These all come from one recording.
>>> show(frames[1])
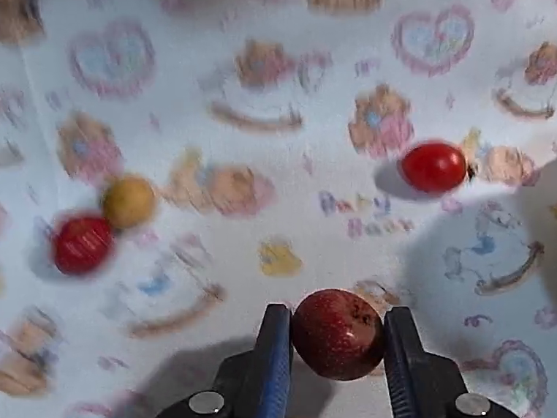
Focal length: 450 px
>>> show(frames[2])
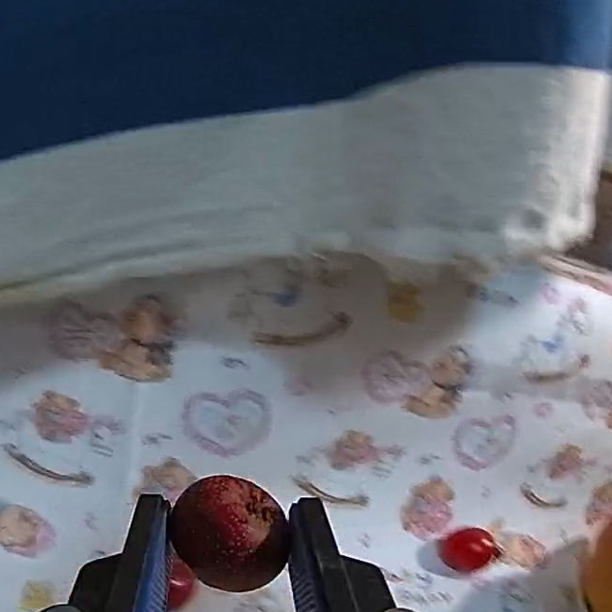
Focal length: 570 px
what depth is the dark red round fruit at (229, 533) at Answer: 111 mm
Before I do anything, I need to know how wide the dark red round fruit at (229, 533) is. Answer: 26 mm
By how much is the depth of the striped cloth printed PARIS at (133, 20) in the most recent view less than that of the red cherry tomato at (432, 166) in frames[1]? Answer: 51 mm
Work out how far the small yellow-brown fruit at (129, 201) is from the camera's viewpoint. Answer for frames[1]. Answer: 168 mm
